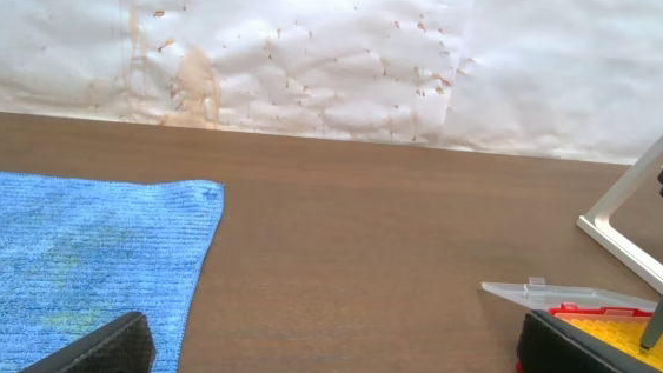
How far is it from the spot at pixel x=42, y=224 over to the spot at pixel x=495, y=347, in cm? 41.6 cm
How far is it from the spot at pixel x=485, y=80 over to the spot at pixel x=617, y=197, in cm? 25.7 cm
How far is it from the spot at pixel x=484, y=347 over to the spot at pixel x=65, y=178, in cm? 45.7 cm
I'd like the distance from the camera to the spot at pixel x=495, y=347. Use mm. 302 mm
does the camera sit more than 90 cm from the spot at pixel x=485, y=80 no
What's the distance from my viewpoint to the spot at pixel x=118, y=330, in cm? 8.6 cm
